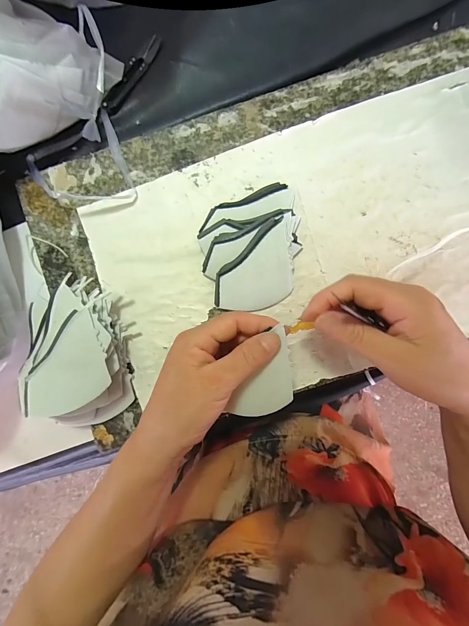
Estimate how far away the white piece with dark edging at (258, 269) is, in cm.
28.8
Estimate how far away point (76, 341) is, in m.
0.249
